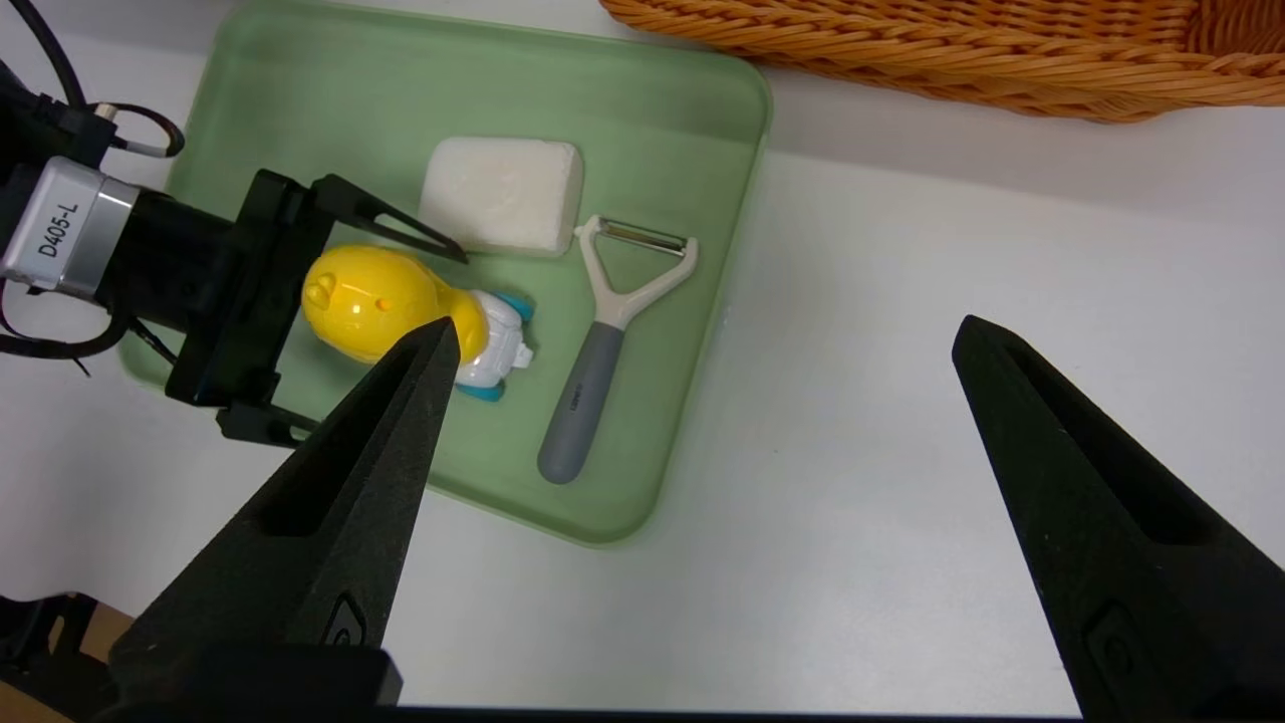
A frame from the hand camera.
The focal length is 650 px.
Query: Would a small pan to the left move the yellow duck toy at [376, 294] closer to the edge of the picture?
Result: No.
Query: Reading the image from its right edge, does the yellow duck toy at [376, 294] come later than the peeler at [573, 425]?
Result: Yes.
